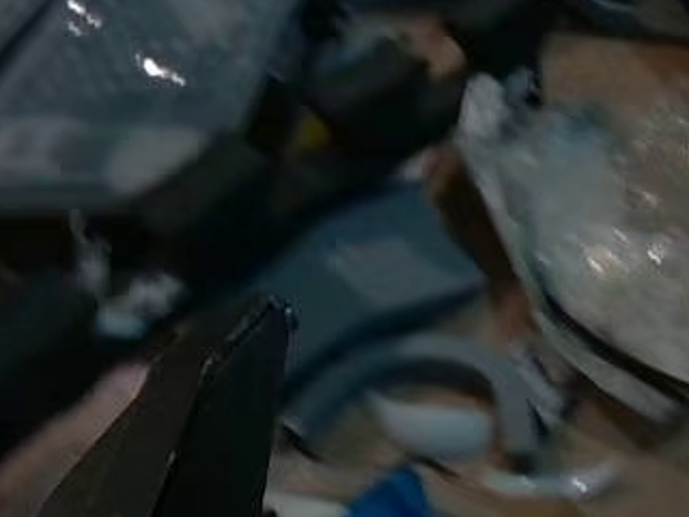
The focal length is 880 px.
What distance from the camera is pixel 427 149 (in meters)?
0.256

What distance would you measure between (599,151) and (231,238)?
0.358ft

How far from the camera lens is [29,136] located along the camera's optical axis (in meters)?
0.268

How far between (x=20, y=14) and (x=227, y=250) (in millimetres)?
151

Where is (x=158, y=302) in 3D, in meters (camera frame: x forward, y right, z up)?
(0.216, -0.043, -0.010)

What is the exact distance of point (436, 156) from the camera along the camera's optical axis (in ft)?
0.849

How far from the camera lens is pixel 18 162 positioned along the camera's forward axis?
261mm

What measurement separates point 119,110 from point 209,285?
7.0cm

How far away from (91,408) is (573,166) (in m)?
0.144

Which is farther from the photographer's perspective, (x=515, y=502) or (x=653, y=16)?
(x=653, y=16)

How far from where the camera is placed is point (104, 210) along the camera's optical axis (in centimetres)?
24.4

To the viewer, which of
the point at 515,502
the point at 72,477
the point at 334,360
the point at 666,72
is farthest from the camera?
the point at 666,72

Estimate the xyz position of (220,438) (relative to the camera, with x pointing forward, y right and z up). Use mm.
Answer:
(87, -11, -17)

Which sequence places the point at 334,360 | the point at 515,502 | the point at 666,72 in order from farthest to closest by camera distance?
the point at 666,72, the point at 334,360, the point at 515,502

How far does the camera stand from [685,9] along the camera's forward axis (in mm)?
297

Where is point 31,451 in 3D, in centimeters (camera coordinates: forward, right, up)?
(22.4, -7.3, -4.5)

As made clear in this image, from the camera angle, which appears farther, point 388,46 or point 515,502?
point 388,46

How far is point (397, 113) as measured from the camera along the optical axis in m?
0.241

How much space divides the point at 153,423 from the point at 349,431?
5.77 inches

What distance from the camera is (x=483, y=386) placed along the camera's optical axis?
0.717ft

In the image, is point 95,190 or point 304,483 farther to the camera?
point 95,190

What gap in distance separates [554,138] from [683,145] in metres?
0.041

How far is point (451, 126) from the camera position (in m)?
0.255
